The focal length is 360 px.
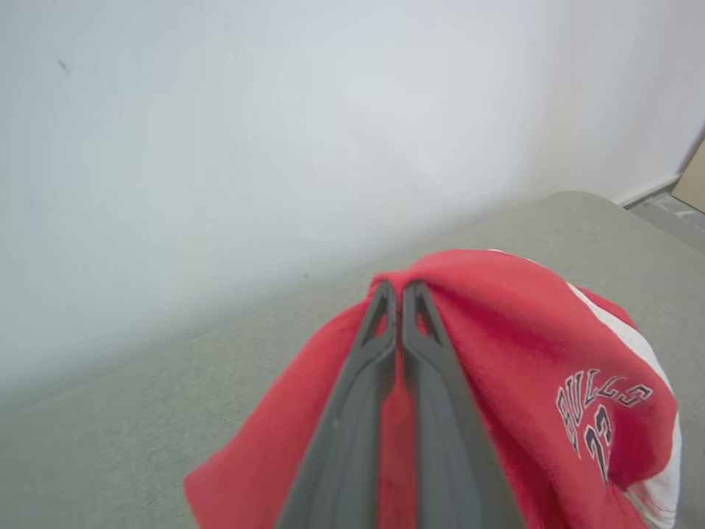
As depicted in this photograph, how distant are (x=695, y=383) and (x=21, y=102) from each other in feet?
2.268

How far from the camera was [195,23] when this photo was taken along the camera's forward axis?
0.356m

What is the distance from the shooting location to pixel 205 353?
1.261 feet

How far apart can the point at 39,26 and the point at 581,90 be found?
766mm

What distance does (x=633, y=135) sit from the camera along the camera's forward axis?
2.588 ft

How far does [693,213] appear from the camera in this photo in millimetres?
1010

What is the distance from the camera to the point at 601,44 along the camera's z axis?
1.895 ft

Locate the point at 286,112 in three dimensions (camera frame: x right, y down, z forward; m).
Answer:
(-0.078, -0.181, 0.442)

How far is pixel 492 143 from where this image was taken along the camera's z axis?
24.31 inches

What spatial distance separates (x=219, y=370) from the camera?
366 millimetres

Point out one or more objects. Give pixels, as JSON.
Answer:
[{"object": "garment", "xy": [512, 345]}]

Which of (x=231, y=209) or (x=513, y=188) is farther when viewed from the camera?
(x=513, y=188)

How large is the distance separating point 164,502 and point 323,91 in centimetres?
44.2

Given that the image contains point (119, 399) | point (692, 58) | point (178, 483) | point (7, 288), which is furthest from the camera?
point (692, 58)

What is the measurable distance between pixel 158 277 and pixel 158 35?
27.6cm

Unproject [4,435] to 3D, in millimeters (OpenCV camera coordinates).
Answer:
(-319, 156, 335)

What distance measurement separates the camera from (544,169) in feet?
2.357

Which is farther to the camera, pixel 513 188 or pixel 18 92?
pixel 513 188
